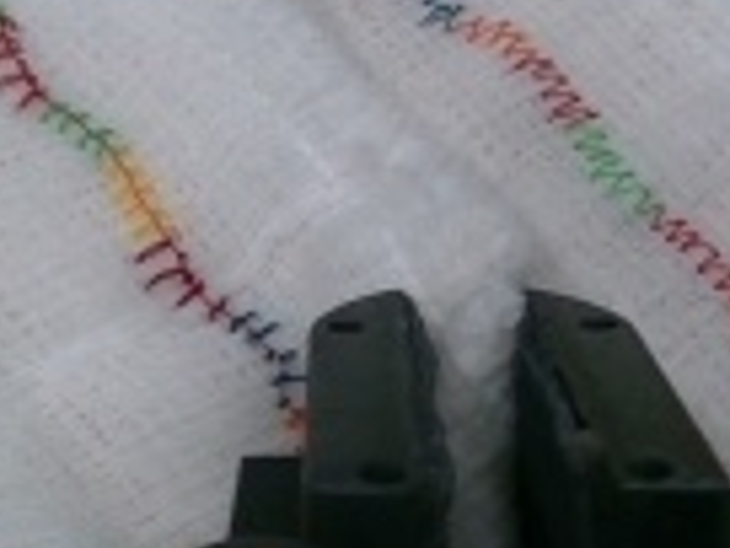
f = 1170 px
Which one is closer to the lens, pixel (501, 131) or pixel (93, 432), in this image?
Pixel (93, 432)
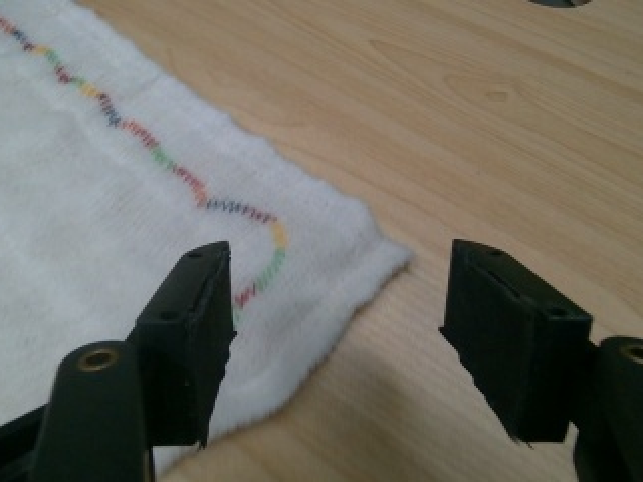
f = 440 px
Which one is closer to the lens, pixel (497, 125) or pixel (599, 308), in this image?
Pixel (599, 308)
